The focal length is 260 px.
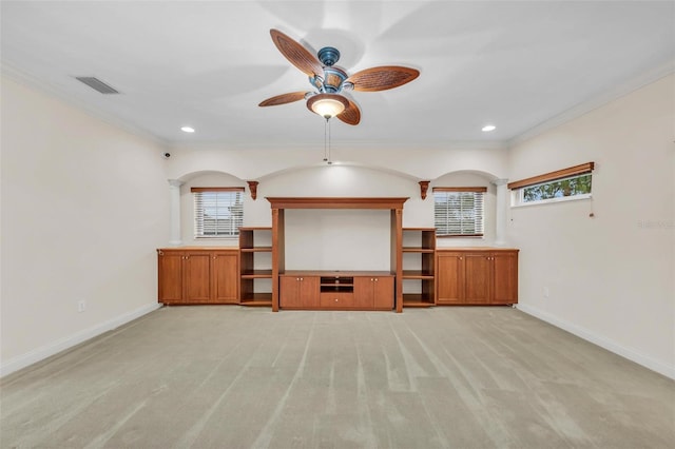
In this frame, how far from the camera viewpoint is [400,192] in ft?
16.2

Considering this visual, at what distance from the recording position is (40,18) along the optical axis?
185cm

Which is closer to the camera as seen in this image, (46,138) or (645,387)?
(645,387)

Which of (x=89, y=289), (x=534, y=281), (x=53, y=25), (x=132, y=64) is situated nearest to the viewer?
(x=53, y=25)

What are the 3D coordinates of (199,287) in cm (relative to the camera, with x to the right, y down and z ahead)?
(-241, 110, 448)

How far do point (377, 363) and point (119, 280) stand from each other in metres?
3.72

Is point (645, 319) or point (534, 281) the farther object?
point (534, 281)

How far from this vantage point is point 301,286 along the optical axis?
4.35 m

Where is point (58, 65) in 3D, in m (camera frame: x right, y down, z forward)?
(-2.63, -1.49, 2.41)

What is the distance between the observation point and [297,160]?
4.62m

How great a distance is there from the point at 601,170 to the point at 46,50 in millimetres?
5710

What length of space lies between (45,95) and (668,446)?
6.06 meters

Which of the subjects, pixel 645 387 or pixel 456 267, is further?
pixel 456 267

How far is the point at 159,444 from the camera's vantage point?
1652 mm

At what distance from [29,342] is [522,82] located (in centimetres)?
568

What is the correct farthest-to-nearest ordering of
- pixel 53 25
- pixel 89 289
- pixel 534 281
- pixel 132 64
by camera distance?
pixel 534 281, pixel 89 289, pixel 132 64, pixel 53 25

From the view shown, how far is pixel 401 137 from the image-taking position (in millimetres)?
4359

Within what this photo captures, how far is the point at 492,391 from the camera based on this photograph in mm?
2172

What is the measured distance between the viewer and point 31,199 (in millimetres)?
2605

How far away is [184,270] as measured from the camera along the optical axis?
14.6 ft

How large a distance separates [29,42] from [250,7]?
1968 mm

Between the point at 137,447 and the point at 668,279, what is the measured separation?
14.9 ft

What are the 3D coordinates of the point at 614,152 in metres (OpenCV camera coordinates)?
(3.10, -0.81, 2.87)
